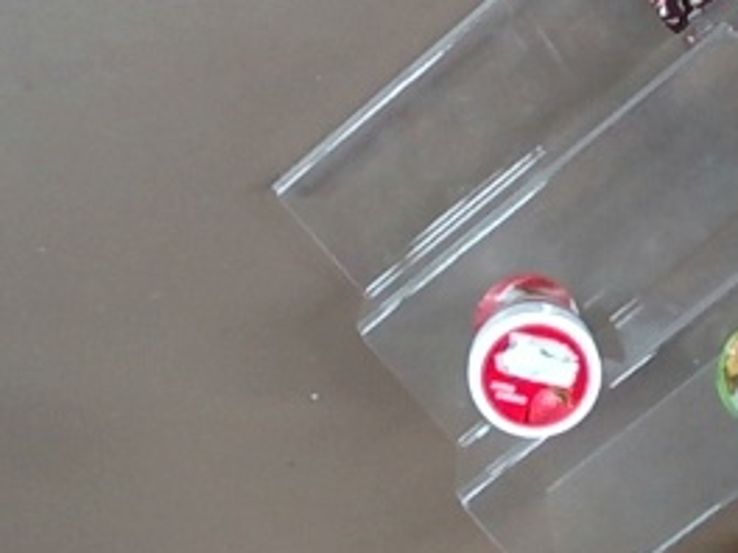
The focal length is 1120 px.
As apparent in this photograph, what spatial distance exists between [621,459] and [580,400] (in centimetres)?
19.9

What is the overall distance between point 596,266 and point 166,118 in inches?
9.61

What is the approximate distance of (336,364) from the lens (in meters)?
0.625

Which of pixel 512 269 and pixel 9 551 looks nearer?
pixel 512 269

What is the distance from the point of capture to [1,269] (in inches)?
24.83

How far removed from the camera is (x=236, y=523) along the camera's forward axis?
0.652m

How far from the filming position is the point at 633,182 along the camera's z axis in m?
0.586

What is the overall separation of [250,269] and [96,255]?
0.084 meters

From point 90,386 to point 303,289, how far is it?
13.2 cm

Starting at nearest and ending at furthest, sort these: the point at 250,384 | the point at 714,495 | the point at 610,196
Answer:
the point at 714,495
the point at 610,196
the point at 250,384

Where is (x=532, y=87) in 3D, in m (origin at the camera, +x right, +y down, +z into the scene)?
(0.086, -0.100, 0.580)

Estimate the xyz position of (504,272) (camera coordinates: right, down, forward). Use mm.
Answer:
(72, -2, 589)

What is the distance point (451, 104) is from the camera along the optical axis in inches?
23.03

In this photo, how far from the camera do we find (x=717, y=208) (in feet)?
1.922

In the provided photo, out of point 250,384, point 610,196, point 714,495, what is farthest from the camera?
point 250,384

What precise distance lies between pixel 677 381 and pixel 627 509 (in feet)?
0.252

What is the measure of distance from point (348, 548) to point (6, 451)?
0.200 meters

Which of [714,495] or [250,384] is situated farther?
[250,384]

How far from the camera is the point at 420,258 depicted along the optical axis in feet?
1.961

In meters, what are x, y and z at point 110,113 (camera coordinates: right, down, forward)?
(-0.136, -0.087, 0.605)

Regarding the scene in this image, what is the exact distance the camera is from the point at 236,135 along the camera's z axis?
23.69 inches

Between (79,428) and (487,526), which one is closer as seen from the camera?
(487,526)

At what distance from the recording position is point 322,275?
2.023ft
